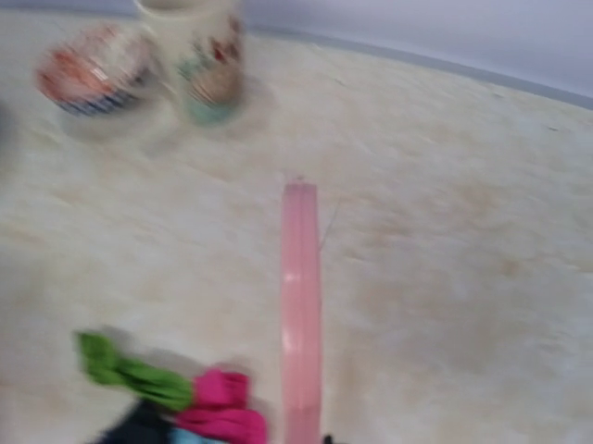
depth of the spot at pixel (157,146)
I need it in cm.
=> Around 45.2 centimeters.
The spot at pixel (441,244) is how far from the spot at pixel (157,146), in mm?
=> Best guess: 282 millimeters.
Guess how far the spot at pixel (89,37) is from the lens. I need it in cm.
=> I'd estimate 47.7 centimeters.
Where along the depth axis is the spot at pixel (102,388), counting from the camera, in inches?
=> About 12.8 inches.
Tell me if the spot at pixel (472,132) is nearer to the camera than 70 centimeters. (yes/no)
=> yes
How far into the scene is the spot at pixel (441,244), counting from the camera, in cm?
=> Around 39.2 centimeters.
